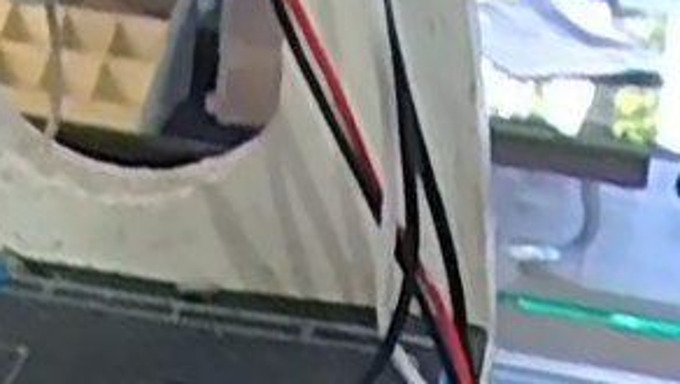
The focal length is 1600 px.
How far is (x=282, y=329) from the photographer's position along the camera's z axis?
1.506ft

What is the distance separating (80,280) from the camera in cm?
47.2

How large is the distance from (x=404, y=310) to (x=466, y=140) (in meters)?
0.058

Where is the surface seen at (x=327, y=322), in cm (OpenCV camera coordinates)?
(-0.4, 3.7, 45.9)

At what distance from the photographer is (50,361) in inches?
17.38

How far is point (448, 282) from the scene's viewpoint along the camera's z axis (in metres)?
0.396

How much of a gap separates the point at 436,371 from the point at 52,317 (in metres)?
0.117

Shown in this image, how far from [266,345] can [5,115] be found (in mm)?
101

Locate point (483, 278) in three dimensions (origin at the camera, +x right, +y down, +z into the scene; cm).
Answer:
(4.0, 2.4, 45.2)

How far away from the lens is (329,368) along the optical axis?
44.7 centimetres

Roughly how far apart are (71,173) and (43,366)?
0.062 m

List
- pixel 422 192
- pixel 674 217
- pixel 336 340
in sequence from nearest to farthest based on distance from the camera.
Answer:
1. pixel 422 192
2. pixel 336 340
3. pixel 674 217

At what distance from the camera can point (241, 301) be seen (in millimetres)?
467

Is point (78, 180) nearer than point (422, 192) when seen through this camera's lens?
No

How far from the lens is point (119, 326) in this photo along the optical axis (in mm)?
458

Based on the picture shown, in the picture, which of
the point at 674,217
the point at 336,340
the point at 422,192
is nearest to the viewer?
the point at 422,192

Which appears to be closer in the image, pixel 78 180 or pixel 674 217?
pixel 78 180

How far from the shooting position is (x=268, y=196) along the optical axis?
17.80 inches

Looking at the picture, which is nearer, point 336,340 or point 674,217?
point 336,340

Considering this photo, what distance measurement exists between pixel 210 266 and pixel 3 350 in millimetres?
65

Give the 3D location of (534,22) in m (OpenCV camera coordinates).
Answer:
(0.111, -0.098, 0.926)

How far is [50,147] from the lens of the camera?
47.0 centimetres

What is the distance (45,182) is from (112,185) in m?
0.020
